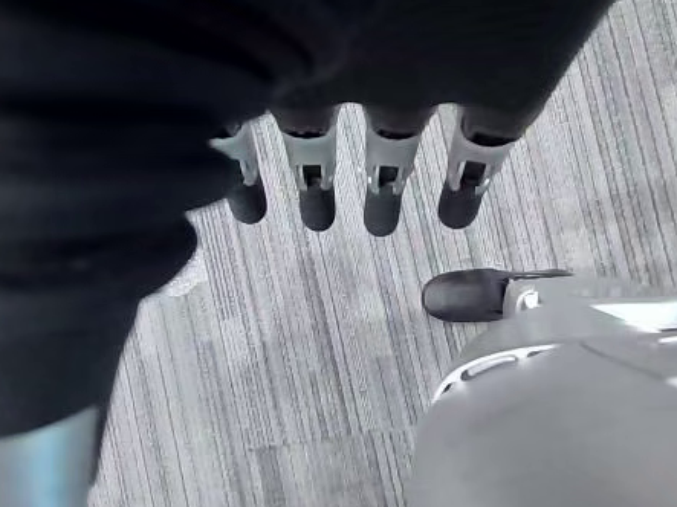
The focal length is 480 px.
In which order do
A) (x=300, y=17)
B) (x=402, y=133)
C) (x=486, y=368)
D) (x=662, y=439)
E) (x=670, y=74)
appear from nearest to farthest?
(x=300, y=17) → (x=662, y=439) → (x=402, y=133) → (x=486, y=368) → (x=670, y=74)

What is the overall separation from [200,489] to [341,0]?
730 mm

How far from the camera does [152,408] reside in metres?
0.671

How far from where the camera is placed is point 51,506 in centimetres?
7.3

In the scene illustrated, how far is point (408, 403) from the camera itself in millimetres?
605

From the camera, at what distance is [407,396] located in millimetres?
605

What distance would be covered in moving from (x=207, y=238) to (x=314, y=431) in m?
0.297

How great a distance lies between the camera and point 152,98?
50mm

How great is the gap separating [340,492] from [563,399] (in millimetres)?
559

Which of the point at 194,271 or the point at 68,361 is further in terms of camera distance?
the point at 194,271

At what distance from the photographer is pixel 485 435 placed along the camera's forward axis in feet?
0.469

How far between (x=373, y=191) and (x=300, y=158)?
1.45 inches

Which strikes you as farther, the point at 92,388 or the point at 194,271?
the point at 194,271

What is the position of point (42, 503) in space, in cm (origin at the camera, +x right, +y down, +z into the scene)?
(-4.6, 3.9, 7.3)

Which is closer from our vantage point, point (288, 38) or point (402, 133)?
point (288, 38)

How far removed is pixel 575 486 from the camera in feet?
0.338

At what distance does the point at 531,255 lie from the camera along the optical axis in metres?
0.582

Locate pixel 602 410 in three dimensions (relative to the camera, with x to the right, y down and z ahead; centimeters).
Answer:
(6.8, 4.0, 12.6)

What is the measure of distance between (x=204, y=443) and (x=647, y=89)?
712 millimetres

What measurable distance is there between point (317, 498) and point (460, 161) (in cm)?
60.2

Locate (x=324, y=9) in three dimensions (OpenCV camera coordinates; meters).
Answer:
(-0.002, -0.030, 0.060)

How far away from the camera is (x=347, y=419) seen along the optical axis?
62.2 centimetres

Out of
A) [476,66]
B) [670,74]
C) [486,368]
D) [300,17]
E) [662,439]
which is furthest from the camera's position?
[670,74]
